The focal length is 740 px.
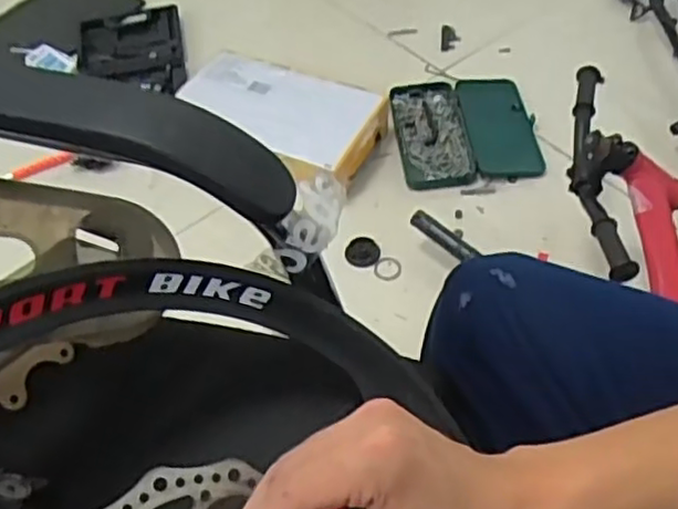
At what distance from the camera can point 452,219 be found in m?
1.206

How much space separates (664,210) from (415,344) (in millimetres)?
383

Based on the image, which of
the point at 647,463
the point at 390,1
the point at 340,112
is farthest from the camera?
the point at 390,1

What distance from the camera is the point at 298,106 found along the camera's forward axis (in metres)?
1.302

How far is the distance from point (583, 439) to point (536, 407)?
152mm

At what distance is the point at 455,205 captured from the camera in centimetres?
122.7

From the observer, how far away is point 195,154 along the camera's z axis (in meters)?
0.411

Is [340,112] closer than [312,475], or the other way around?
[312,475]

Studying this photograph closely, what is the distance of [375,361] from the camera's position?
49.3 centimetres

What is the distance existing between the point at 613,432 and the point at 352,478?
0.137 m

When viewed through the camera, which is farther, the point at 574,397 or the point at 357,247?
the point at 357,247

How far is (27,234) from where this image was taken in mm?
476

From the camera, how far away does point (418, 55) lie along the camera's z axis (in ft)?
4.870

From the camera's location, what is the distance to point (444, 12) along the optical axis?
1.477m

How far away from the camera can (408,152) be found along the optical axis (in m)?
1.312

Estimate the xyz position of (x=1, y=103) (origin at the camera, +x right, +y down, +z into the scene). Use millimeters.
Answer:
(-193, -87, 428)

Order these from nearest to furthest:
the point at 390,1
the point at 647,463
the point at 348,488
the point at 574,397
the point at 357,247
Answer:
the point at 348,488
the point at 647,463
the point at 574,397
the point at 357,247
the point at 390,1

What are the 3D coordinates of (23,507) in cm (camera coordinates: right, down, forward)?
(-19.8, 15.9, 47.0)

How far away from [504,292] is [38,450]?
34.7cm

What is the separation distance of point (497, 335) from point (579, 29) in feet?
3.939

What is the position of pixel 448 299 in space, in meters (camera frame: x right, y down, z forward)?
(0.082, 0.033, 0.546)

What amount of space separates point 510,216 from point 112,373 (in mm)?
799

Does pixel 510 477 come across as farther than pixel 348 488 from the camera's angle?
Yes
